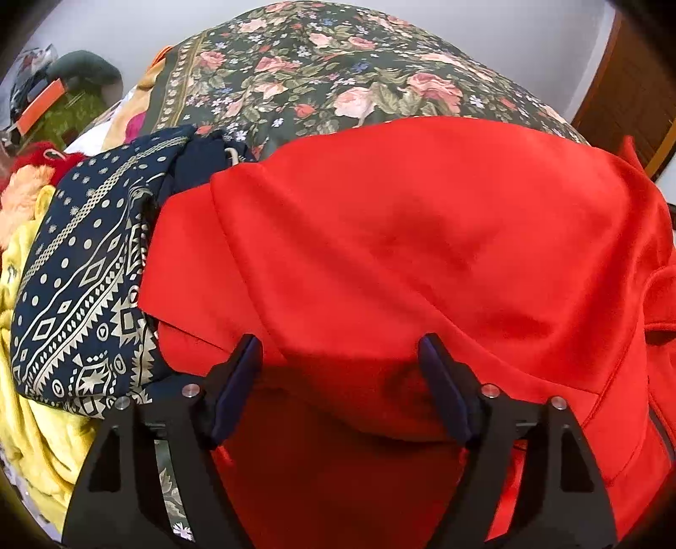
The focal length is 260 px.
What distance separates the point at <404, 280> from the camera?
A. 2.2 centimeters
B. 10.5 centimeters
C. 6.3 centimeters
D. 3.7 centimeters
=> B
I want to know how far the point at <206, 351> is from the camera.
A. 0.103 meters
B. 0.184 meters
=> A
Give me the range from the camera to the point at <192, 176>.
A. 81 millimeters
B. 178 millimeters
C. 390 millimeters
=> B
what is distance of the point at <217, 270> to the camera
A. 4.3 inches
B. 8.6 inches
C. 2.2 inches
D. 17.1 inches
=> A
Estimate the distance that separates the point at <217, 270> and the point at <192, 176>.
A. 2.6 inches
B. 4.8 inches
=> B
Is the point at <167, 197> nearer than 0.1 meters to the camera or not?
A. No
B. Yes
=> A
